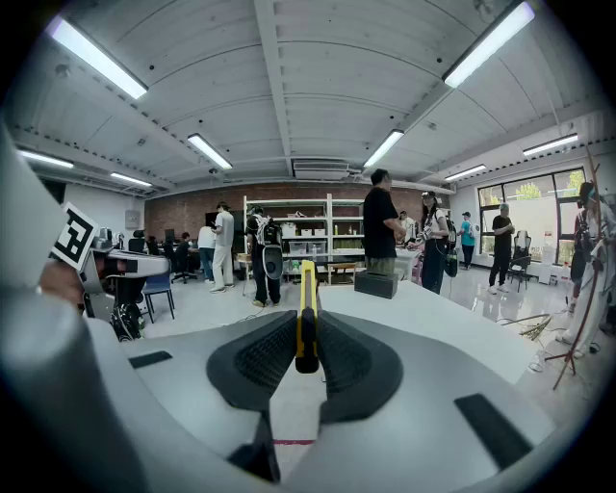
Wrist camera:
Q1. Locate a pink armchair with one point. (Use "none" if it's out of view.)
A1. none

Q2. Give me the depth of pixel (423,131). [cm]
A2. Roughly 174cm.

